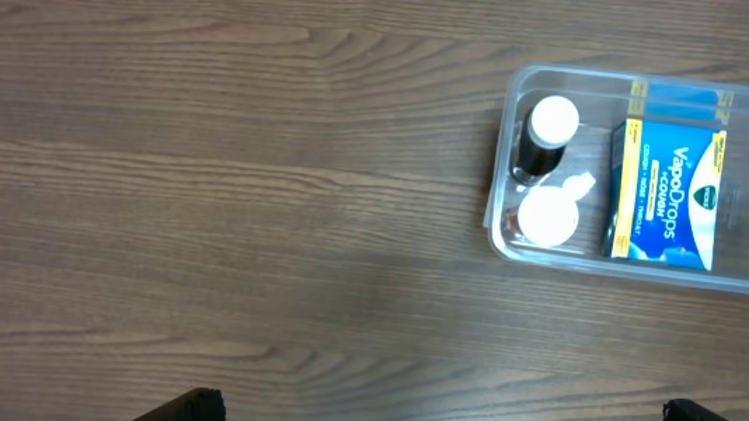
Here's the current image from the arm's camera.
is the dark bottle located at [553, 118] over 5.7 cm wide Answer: No.
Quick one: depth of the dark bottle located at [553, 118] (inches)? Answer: 11.2 in.
